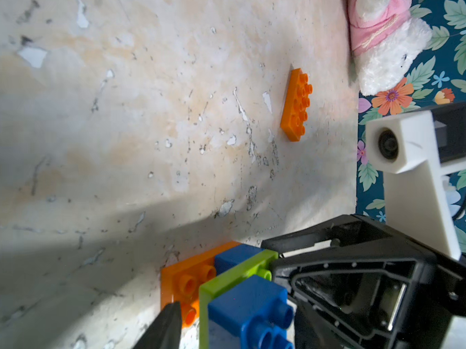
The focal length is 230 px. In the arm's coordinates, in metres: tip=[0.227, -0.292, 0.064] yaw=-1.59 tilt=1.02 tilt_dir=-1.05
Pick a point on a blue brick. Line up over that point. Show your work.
Blue brick: pixel (251, 314)
Going straight down, the gripper lands at: (240, 313)
Error right in the picture ≈ -0.007 m (measured in the arm's xy plane; from this camera angle, the point appears right of the landing spot)
Error up in the picture ≈ 0.006 m
Picture right, in the arm's axes = (cos(yaw), sin(yaw)) = (cos(-1.59), sin(-1.59)) = (-0.019, -1.000)
Picture up, in the arm's axes = (-sin(yaw), cos(yaw)) = (1.000, -0.019)
Move = error right · picture right + error up · picture up = -0.007 · (-0.019, -1.000) + 0.006 · (1.000, -0.019) = (0.006, 0.007) m
New position = tip + move = (0.227, -0.292) + (0.006, 0.007) = (0.233, -0.285) m
Distance to move = √(0.006² + 0.007²) = 0.009 m
Lined up before the move (within 0.02 m)? 0.009 < 0.02, so yes
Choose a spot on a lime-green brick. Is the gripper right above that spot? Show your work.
Lime-green brick: pixel (255, 265)
Going straight down, the gripper lands at: (240, 313)
Error right in the picture ≈ 0.027 m
Error up in the picture ≈ 0.009 m
Picture right, in the arm's axes = (cos(yaw), sin(yaw)) = (cos(-1.59), sin(-1.59)) = (-0.019, -1.000)
Picture up, in the arm's axes = (-sin(yaw), cos(yaw)) = (1.000, -0.019)
Move = error right · picture right + error up · picture up = 0.027 · (-0.019, -1.000) + 0.009 · (1.000, -0.019) = (0.008, -0.027) m
New position = tip + move = (0.227, -0.292) + (0.008, -0.027) = (0.235, -0.319) m
Distance to move = √(0.008² + (-0.027)²) = 0.028 m
Lined up (within 0.02 m)? 0.028 ≥ 0.02, so no
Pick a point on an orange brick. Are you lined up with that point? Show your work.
Orange brick: pixel (294, 116)
Going straight down, the gripper lands at: (240, 313)
Error right in the picture ≈ 0.143 m
Error up in the picture ≈ 0.113 m
Picture right, in the arm's axes = (cos(yaw), sin(yaw)) = (cos(-1.59), sin(-1.59)) = (-0.019, -1.000)
Picture up, in the arm's axes = (-sin(yaw), cos(yaw)) = (1.000, -0.019)
Move = error right · picture right + error up · picture up = 0.143 · (-0.019, -1.000) + 0.113 · (1.000, -0.019) = (0.110, -0.145) m
New position = tip + move = (0.227, -0.292) + (0.110, -0.145) = (0.337, -0.437) m
Distance to move = √(0.110² + (-0.145)²) = 0.182 m
Lined up (within 0.02 m)? 0.182 ≥ 0.02, so no
